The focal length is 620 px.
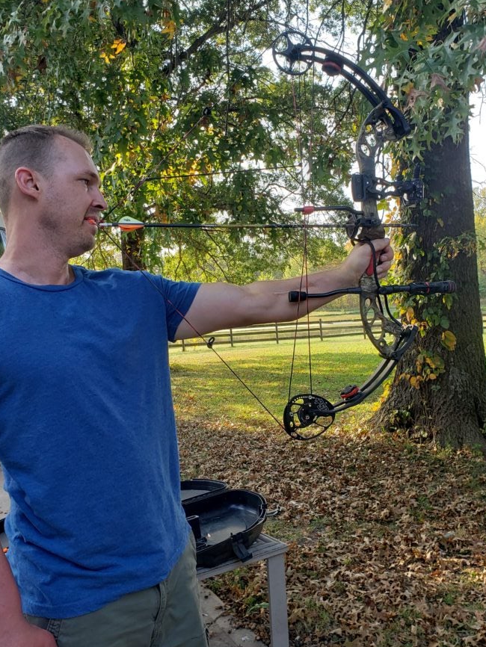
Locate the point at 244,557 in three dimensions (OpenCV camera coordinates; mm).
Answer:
(5, 1093, 2861)

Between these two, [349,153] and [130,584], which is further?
[349,153]

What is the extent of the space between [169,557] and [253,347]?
24012mm

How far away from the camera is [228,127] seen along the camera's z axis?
706 centimetres

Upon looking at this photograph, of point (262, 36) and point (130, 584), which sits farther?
point (262, 36)

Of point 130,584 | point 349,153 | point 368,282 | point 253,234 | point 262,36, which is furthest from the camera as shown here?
point 253,234

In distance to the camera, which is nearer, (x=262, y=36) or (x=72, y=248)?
(x=72, y=248)

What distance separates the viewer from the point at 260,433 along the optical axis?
8896 millimetres

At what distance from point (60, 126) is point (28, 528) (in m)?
1.12

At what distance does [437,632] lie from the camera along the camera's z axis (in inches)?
132

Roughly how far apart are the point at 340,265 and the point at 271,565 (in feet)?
5.04

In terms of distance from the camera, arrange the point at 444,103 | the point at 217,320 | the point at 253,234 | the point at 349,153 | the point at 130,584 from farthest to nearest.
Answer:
the point at 253,234 → the point at 349,153 → the point at 444,103 → the point at 217,320 → the point at 130,584

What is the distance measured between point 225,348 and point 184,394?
13.2 metres

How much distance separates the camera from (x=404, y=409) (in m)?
6.91

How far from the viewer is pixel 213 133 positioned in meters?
7.03

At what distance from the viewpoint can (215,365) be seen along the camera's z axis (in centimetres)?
2030

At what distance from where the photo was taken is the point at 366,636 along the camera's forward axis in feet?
10.9

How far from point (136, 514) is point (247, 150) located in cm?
594

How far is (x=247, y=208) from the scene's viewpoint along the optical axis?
7876 mm

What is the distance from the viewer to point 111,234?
840 centimetres

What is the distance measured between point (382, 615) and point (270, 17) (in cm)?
682

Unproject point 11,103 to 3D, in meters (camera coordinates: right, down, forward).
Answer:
(-2.74, -2.61, 7.34)

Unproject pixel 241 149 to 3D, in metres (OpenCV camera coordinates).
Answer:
(-0.01, -1.95, 6.94)
